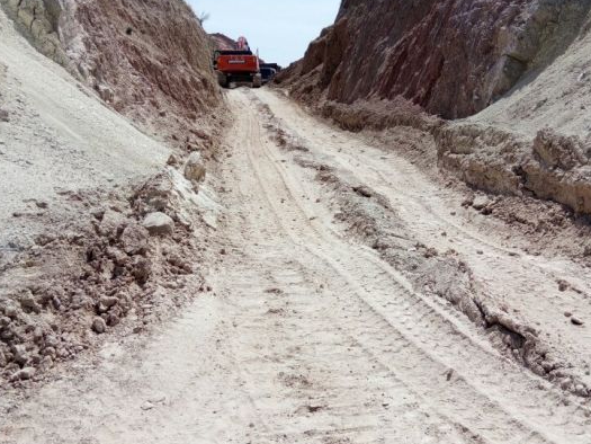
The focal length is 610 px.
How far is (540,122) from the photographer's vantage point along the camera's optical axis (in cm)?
925

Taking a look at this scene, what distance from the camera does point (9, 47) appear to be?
29.2 ft

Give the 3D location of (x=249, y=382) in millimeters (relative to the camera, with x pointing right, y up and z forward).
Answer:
(-346, -1202, 4680)

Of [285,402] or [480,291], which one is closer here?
[285,402]

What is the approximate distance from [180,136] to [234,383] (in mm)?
8450

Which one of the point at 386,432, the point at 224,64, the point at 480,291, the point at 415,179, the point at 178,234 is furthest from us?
the point at 224,64

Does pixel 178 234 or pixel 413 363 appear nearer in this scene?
pixel 413 363

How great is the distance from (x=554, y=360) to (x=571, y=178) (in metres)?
3.60

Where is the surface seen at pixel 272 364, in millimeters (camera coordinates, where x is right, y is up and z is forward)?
(-177, -1125, 4922)

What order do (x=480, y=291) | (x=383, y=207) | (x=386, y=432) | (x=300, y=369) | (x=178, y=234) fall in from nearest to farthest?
1. (x=386, y=432)
2. (x=300, y=369)
3. (x=480, y=291)
4. (x=178, y=234)
5. (x=383, y=207)

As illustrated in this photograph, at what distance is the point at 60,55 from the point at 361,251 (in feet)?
20.8

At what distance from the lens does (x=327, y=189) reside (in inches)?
399

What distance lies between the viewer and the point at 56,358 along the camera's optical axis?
4.64 meters

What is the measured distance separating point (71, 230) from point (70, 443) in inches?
86.5

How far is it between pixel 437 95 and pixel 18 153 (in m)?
10.1

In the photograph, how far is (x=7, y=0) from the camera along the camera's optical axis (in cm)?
991

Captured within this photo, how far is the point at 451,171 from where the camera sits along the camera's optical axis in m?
10.7

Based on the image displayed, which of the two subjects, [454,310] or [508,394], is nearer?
[508,394]

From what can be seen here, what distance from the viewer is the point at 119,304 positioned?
17.8 feet

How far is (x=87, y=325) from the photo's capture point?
16.7 ft

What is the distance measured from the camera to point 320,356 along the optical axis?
5.03 meters

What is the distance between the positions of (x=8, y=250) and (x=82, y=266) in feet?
2.09

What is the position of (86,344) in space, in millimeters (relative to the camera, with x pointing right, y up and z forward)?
(-1649, -958, 4914)
